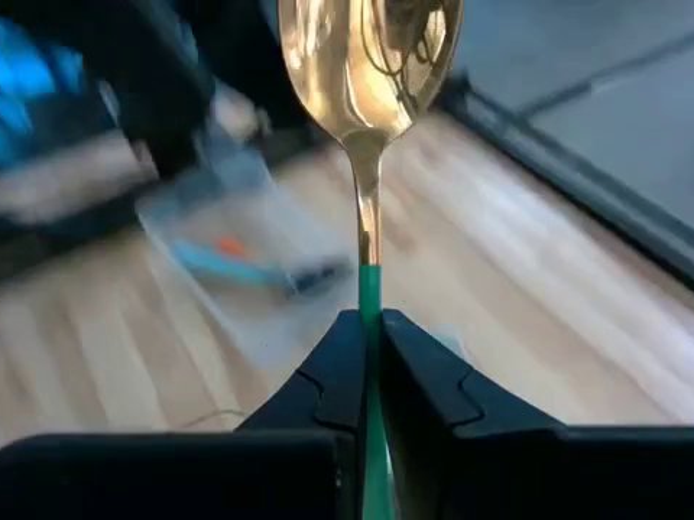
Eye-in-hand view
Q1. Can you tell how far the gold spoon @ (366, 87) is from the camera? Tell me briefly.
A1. 9.7 cm or so.

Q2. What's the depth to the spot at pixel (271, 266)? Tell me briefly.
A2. It's about 50.1 cm away.

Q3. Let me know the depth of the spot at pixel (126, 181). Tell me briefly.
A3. Maybe 57.1 cm.

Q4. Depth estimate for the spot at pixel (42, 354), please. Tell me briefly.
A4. 44.0 cm, roughly.

